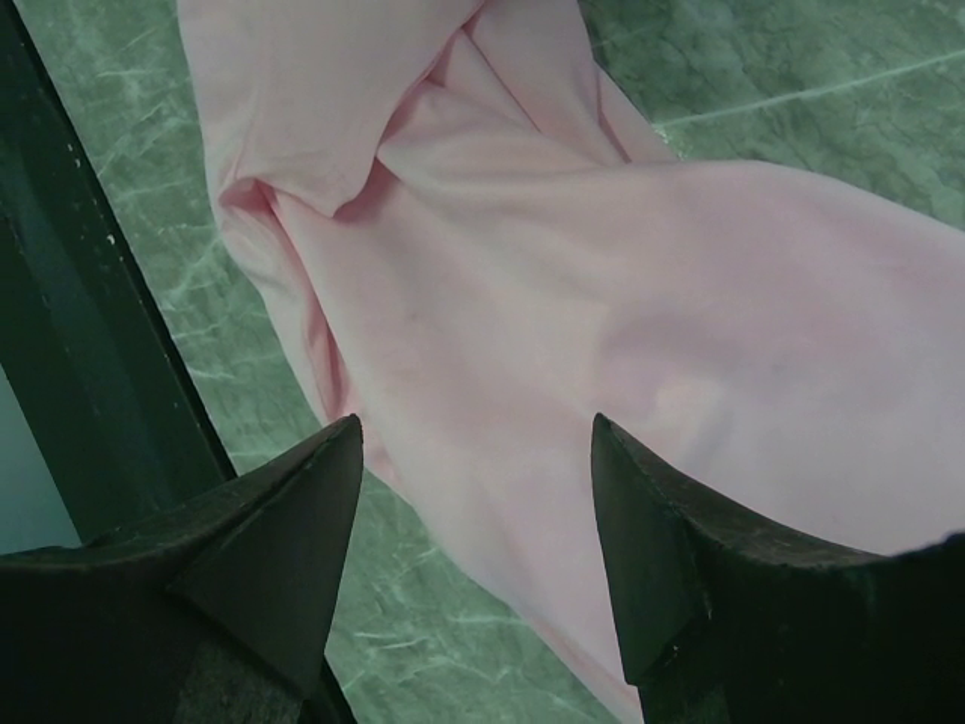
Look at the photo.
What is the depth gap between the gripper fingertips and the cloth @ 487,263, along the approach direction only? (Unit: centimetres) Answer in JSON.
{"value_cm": 12.1}
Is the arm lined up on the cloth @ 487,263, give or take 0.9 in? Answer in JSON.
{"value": false}
